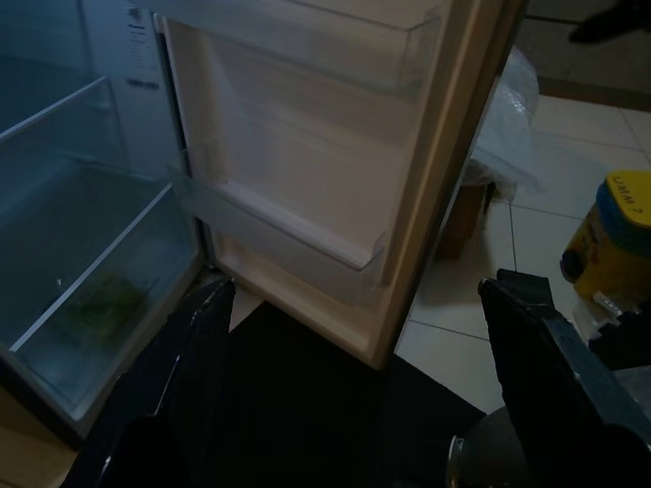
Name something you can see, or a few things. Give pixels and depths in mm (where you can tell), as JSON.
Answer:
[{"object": "blue lid", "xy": [611, 211], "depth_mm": 994}, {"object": "fridge door", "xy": [335, 193]}]

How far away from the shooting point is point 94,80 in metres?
0.71

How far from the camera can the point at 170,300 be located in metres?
0.95

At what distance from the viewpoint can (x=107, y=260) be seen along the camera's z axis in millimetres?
751

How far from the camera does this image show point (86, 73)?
2.329ft

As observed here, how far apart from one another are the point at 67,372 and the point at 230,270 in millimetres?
410

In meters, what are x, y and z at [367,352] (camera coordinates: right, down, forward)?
(0.085, 0.236, 0.855)

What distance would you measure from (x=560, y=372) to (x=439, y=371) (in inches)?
36.70

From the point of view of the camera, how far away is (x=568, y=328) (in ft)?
0.26

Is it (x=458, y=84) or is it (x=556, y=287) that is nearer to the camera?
(x=458, y=84)

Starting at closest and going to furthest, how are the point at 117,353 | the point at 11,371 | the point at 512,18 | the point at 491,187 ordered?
the point at 512,18 < the point at 11,371 < the point at 117,353 < the point at 491,187

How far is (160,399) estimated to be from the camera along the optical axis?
0.216ft

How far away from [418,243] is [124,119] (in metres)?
0.59

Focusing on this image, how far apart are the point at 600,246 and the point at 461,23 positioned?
88.3 centimetres

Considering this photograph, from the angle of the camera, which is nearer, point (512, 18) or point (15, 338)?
point (512, 18)

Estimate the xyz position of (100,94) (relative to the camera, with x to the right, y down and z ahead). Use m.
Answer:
(-0.418, -0.270, 0.729)

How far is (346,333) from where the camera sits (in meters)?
0.90

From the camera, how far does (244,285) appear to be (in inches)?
40.42
